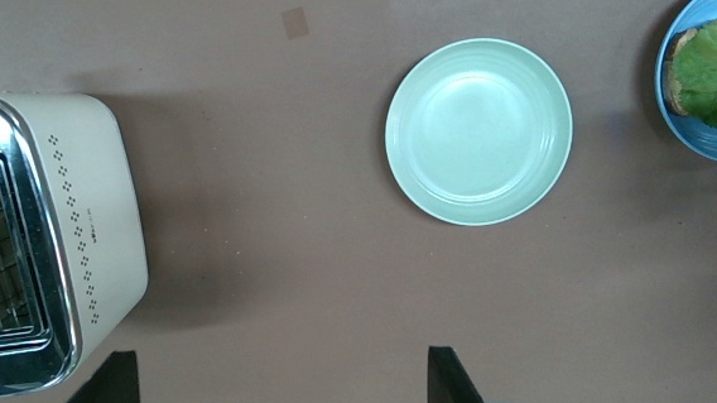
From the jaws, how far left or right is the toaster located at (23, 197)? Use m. Something like 0.216 m to the left.
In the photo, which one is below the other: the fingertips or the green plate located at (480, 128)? The fingertips appear below the green plate located at (480, 128) in the photo.
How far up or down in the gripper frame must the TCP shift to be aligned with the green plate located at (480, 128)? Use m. It's 0.080 m up.
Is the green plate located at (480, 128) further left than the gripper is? no
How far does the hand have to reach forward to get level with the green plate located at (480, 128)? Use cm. Looks like 38.0 cm.
